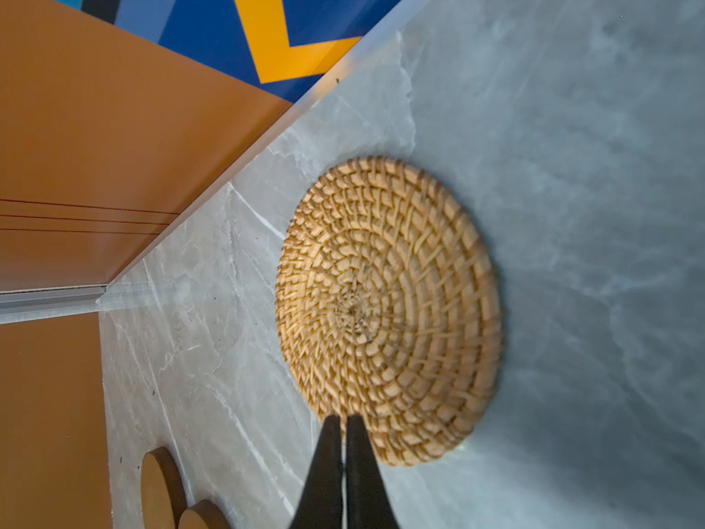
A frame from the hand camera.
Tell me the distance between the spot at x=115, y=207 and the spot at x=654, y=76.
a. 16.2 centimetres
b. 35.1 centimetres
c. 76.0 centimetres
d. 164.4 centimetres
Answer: b
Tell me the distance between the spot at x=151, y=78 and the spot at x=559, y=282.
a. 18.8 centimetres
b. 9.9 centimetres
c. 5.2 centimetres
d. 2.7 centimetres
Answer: a
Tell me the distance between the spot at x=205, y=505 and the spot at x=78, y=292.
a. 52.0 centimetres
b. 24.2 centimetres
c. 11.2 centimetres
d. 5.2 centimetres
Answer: a
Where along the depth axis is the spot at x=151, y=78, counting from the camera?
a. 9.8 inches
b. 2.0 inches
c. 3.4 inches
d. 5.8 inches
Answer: d
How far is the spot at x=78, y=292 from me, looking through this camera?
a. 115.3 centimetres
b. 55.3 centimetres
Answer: b
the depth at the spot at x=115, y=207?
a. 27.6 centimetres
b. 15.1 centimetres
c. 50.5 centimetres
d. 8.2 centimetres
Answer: a
